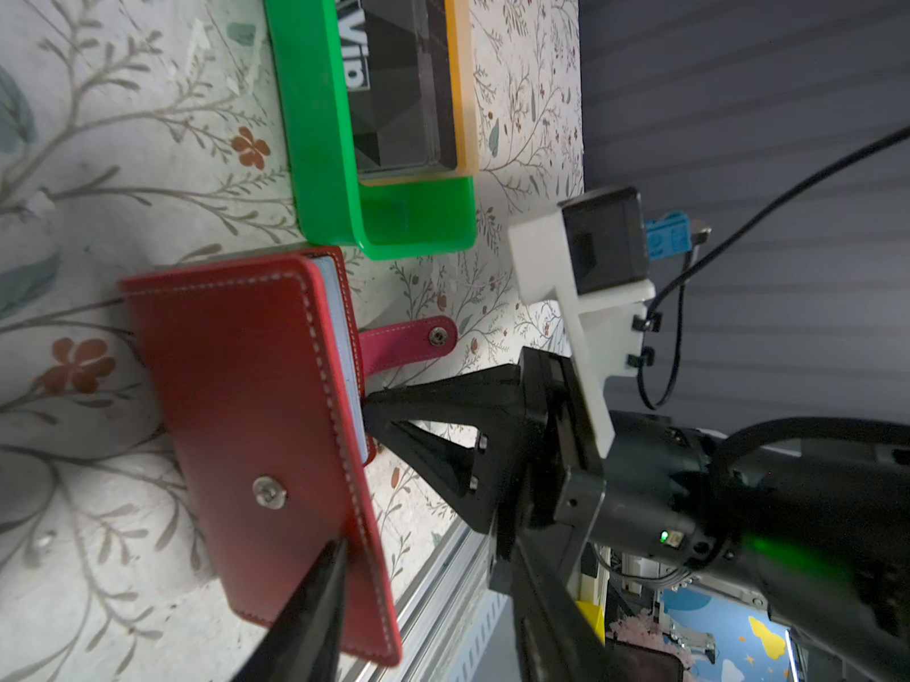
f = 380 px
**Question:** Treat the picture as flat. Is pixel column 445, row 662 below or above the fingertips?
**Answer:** below

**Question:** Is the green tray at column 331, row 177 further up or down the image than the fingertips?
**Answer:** up

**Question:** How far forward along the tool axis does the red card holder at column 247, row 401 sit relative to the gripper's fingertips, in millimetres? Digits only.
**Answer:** 19

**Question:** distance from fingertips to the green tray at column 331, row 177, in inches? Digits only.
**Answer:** 5

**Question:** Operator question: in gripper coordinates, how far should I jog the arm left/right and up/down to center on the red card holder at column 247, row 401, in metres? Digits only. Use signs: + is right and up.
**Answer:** [-0.04, 0.03]

